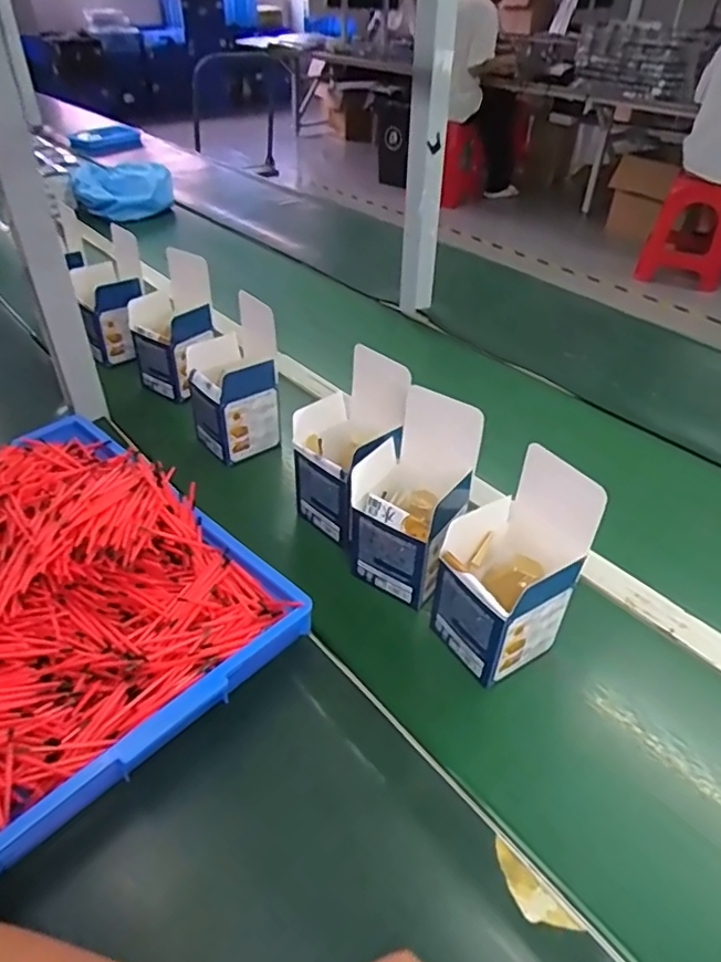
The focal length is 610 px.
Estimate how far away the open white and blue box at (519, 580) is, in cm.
51.7
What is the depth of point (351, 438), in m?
0.59
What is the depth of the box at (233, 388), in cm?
75.8
